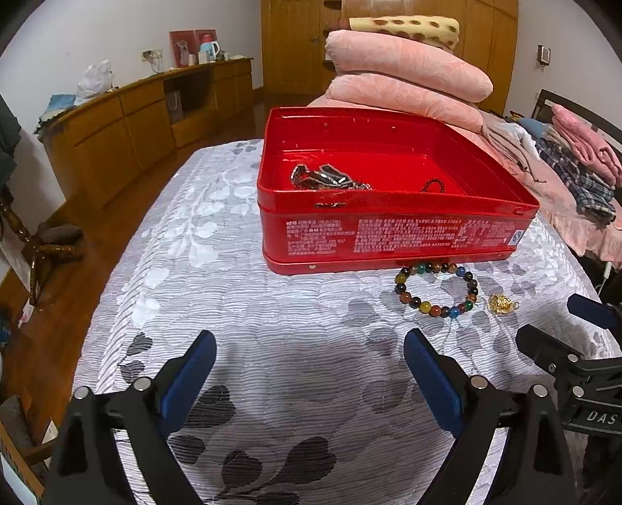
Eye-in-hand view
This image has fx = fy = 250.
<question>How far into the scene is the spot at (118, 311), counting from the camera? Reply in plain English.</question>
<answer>The spot at (118, 311) is at a depth of 14.4 cm.</answer>
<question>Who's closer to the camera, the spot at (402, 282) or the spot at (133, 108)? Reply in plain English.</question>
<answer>Of the two, the spot at (402, 282) and the spot at (133, 108), the one nearest the camera is the spot at (402, 282).</answer>
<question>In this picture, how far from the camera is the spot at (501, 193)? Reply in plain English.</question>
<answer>From the lens, the spot at (501, 193) is about 20.6 cm away.</answer>
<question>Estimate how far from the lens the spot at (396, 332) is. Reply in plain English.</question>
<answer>The spot at (396, 332) has a depth from the camera of 14.5 cm.</answer>
